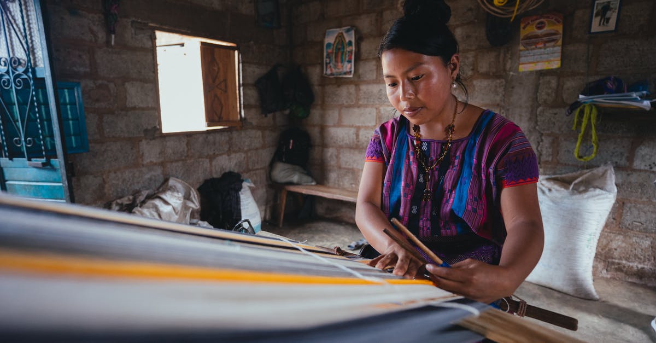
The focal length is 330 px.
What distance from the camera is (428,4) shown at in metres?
1.18

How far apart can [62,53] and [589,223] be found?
3.94 m

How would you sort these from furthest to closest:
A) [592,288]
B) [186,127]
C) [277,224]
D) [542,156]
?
1. [277,224]
2. [186,127]
3. [542,156]
4. [592,288]

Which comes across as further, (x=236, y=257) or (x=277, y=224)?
(x=277, y=224)

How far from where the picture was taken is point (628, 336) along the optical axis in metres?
2.08

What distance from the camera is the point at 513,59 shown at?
2938mm

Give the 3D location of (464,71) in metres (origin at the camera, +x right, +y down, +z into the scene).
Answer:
(1.31, -0.95, 3.20)

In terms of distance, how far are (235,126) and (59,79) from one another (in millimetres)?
1666

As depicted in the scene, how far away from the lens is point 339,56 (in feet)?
12.9

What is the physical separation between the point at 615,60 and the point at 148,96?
3.82 m

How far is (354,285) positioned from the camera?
1.88ft

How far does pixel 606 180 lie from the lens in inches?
95.4

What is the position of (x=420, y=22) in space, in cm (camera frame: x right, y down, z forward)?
(31, -51, 113)

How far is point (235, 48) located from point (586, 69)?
3.30 meters

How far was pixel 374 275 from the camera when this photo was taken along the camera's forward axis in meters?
0.73

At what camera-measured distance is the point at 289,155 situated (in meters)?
4.29

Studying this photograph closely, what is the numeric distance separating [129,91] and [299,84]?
195 centimetres

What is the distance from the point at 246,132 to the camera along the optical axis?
3.95 metres

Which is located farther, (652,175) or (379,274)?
(652,175)

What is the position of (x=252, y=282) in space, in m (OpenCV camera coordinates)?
(-0.09, 0.13, 0.39)

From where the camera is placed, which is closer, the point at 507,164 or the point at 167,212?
the point at 507,164

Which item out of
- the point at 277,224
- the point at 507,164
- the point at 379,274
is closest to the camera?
the point at 379,274

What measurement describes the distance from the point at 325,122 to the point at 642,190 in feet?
10.1
